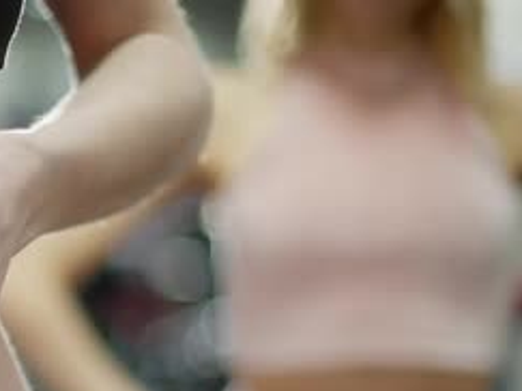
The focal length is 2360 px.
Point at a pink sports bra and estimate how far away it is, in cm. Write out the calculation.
Position in the image: (366, 237)
Edge pixels: (220, 265), (514, 209)
Apparent span = sqrt((514 - 220)^2 + (265 - 209)^2) = 299 px
Physical span: about 29.0 cm
Depth = focal length * physical span / apparent span = 2360 * 29.0 / 299 = 228.9 cm
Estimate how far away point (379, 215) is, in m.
2.263
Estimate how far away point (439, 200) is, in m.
2.266
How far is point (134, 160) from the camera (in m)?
1.383
